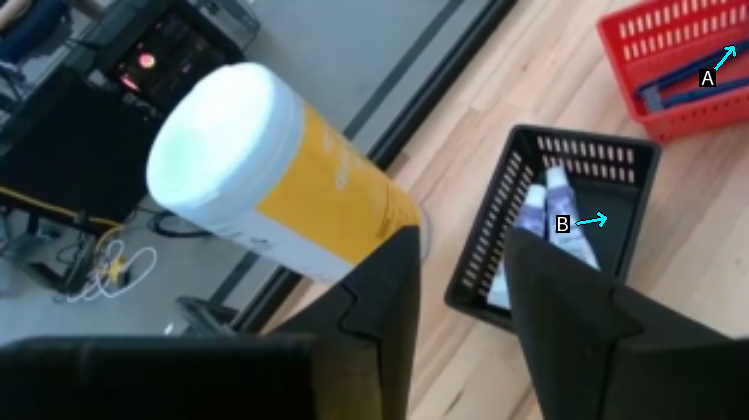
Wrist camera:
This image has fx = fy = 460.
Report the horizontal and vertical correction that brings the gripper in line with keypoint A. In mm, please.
right 238 millimeters, up 25 millimeters

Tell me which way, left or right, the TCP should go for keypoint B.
right

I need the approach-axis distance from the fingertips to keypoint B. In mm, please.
228 millimeters

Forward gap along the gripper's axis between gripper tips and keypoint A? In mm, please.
282 millimeters

